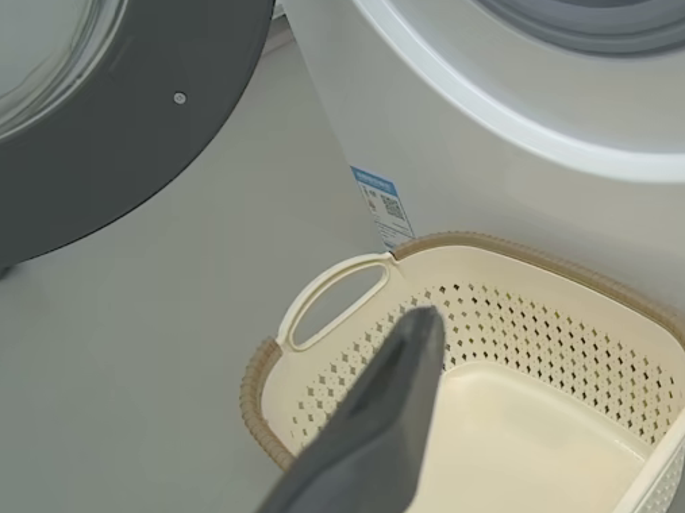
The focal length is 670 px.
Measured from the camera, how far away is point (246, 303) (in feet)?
2.585

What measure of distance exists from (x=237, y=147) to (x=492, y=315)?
612mm

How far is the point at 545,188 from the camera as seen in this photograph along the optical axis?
486 millimetres

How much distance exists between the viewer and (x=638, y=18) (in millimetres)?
359

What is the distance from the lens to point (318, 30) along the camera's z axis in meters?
0.574

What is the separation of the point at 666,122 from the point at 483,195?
19.2 cm

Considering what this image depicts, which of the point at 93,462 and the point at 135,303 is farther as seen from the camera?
the point at 135,303

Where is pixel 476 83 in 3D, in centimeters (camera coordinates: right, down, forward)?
(9.8, -13.2, 49.8)

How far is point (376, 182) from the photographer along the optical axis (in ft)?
2.222

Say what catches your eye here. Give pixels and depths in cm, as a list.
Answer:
- grey rubber gasket (549, 11): 41.2 cm

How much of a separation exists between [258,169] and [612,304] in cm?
64.5

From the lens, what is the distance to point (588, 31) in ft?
1.296

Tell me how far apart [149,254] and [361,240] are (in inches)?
11.43

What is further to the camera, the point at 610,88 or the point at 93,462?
the point at 93,462

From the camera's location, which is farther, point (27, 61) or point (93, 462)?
point (93, 462)

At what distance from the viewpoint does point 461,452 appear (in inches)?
22.91

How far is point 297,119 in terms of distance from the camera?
108.9 cm

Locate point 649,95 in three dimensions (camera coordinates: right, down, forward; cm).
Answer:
(18.7, -10.3, 38.6)
